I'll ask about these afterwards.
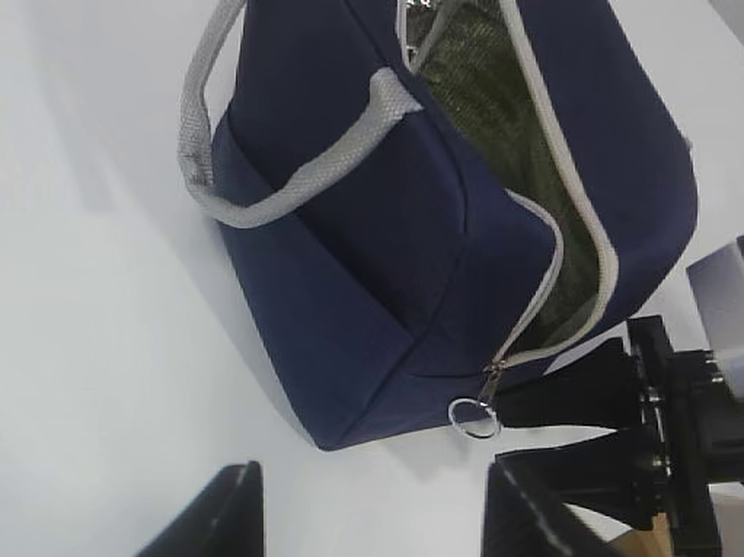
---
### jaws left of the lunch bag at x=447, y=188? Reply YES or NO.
YES

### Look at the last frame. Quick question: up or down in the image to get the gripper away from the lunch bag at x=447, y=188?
Down

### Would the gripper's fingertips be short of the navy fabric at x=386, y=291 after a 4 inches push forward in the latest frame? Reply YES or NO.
YES

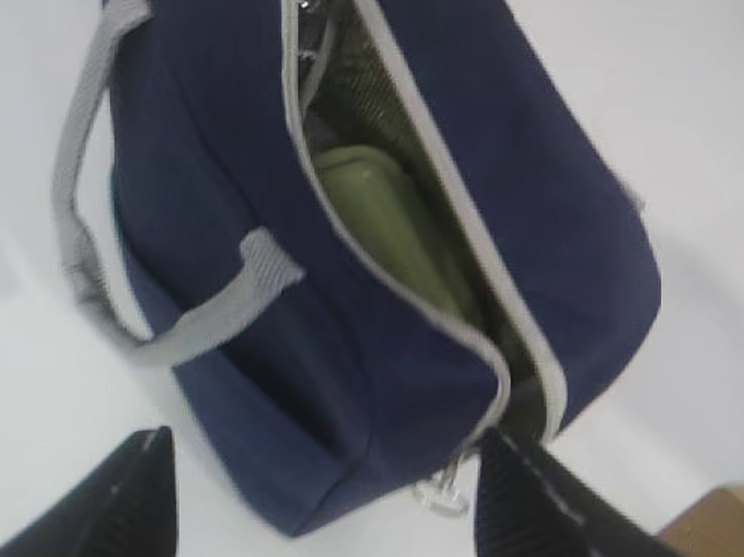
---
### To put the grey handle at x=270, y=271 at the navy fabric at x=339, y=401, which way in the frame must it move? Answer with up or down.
Down

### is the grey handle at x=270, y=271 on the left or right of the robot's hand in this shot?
Left

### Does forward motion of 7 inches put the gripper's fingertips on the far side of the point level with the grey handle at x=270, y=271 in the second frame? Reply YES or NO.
YES

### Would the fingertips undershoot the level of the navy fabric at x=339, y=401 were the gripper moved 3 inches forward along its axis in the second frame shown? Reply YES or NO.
YES

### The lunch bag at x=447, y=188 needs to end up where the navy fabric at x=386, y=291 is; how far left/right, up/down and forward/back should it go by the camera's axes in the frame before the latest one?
Left by 1 inch, then down by 1 inch, then forward by 2 inches

